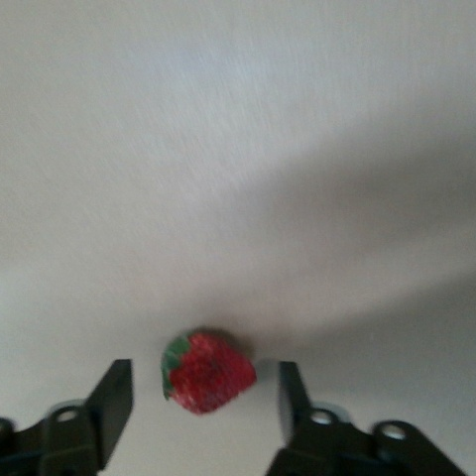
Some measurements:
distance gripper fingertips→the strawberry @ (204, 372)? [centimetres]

0.6 centimetres

